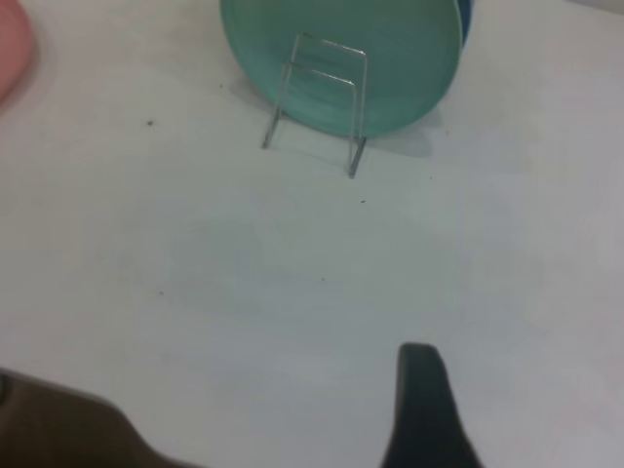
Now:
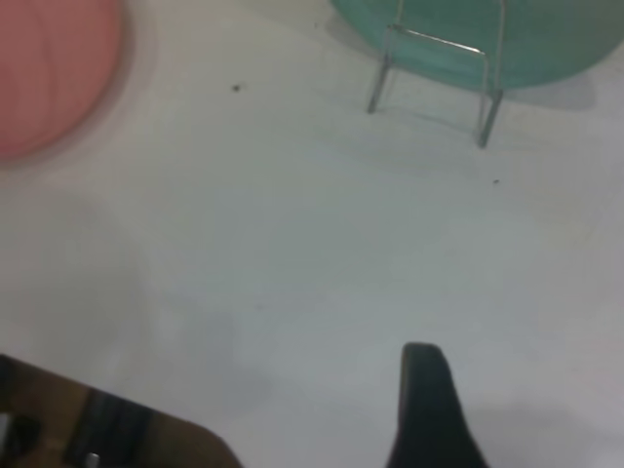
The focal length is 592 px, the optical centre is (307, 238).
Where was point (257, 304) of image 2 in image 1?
[163, 291]
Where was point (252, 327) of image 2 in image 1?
[157, 310]
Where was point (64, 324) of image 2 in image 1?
out of view
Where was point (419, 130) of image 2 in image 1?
[304, 163]
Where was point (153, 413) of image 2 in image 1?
[54, 388]
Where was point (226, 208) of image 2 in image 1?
[137, 214]
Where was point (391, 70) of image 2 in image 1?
[281, 121]
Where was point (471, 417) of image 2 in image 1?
[348, 378]
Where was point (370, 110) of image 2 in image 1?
[263, 146]
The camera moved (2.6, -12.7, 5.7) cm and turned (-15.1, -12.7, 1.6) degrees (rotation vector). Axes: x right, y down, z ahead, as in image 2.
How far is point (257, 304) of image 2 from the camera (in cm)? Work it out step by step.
Match in image 1: (163, 291)
Lens distortion: small
Corrected for the turn = (163, 291) rotated by (15.1, 12.7, -1.6) degrees = (296, 136)
Disparity in y = 136 - 304 = -168 px
Pixels from centre = 136 - 238 = -102 px
Depth = (focal length * move down - pixels from centre * move ahead) / disparity = (592 * (-12.7) - (-102) * 5.7) / (-168) = (-7518.4 - (-581.4)) / (-168) = -6937 / (-168) = 41.3 cm
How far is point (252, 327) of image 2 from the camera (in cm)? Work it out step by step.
Match in image 1: (157, 310)
Lens distortion: small
Corrected for the turn = (157, 310) rotated by (15.1, 12.7, -1.6) degrees = (292, 155)
Disparity in y = 155 - 327 = -172 px
Pixels from centre = 155 - 238 = -83 px
Depth = (focal length * move down - pixels from centre * move ahead) / disparity = (592 * (-12.7) - (-83) * 5.7) / (-172) = (-7518.4 - (-473.1)) / (-172) = -7045.3 / (-172) = 41.0 cm
